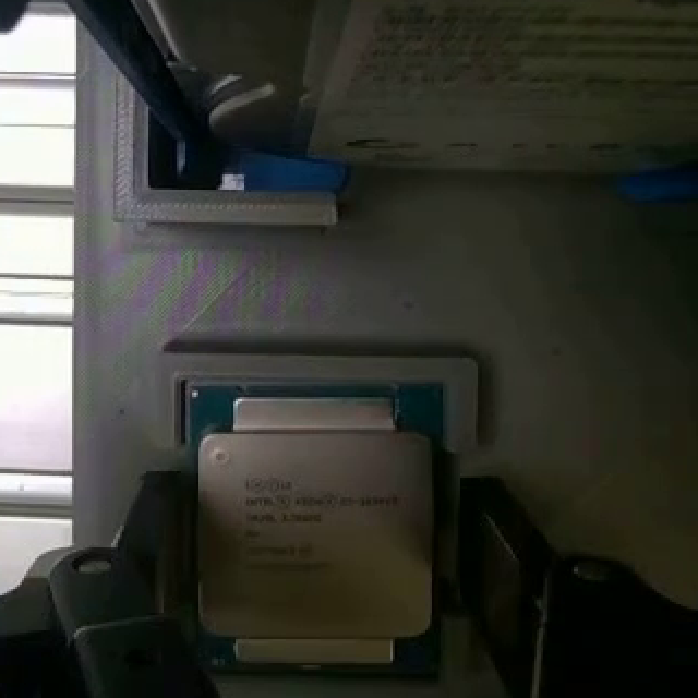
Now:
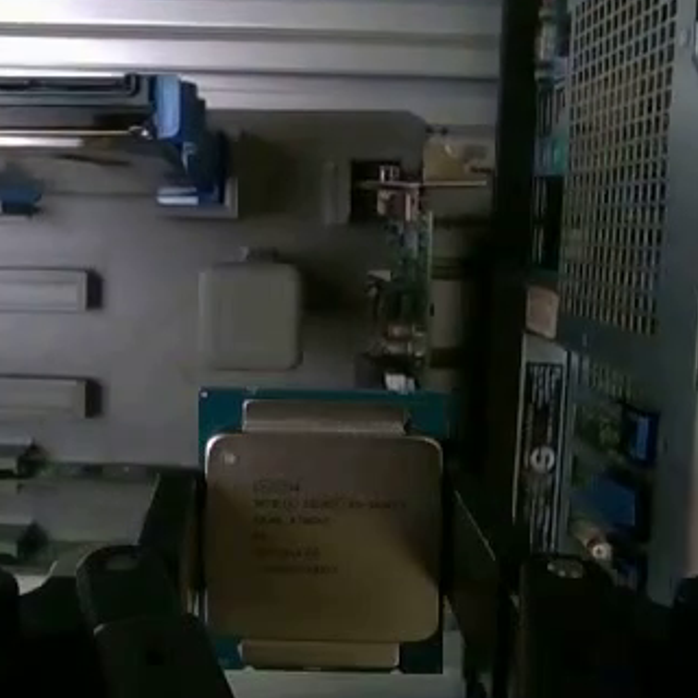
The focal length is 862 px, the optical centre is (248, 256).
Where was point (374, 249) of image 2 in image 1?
out of view
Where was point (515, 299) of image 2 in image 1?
out of view
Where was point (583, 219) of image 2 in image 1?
out of view
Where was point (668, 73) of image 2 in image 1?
out of view
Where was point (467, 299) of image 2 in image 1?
out of view
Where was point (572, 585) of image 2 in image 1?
on the gripper
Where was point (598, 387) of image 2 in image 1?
out of view
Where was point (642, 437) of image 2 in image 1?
out of view
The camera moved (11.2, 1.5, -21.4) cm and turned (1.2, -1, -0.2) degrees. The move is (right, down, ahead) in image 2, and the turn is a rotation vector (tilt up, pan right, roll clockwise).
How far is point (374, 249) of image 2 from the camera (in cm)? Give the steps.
Match in image 1: out of view, so can't triangulate
Depth by eye ≈ 36.4 cm
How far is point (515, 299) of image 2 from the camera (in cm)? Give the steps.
Match in image 1: out of view, so can't triangulate
Depth by eye ≈ 35.8 cm
